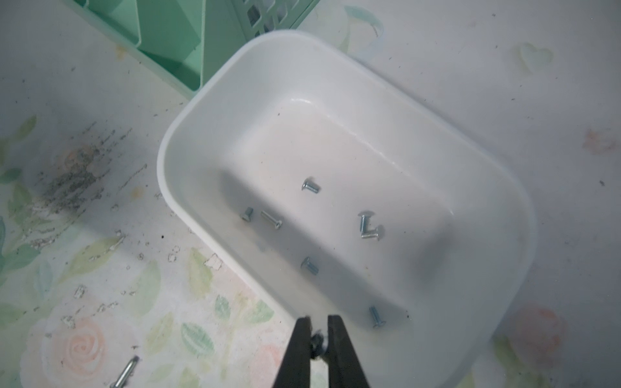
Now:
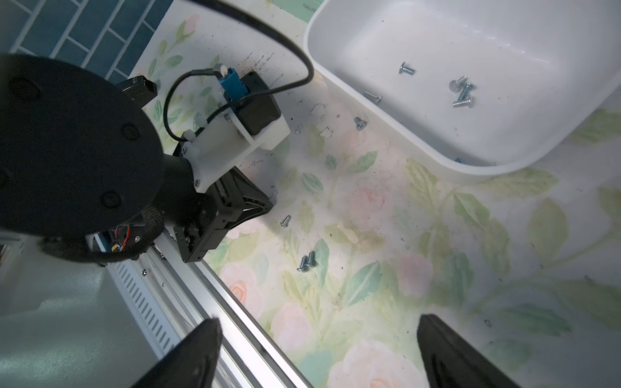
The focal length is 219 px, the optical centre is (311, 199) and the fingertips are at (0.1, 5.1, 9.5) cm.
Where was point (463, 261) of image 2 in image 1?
out of view
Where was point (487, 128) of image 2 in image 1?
[396, 268]
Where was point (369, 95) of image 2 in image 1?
[267, 217]
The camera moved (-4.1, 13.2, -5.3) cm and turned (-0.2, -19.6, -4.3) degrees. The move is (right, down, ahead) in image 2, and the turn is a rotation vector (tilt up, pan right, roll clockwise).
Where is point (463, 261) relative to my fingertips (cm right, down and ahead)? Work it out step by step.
In image 1: out of view, so can't triangulate
Estimated depth: about 20.4 cm
Right of the camera: about 14.1 cm
Down from the camera: about 5.4 cm
Offset = (right, down, depth) - fingertips = (14.1, 5.4, 20.4) - (0.1, 5.1, 9.5) = (14.0, 0.3, 10.9) cm
Would the fingertips close on that exact spot? no
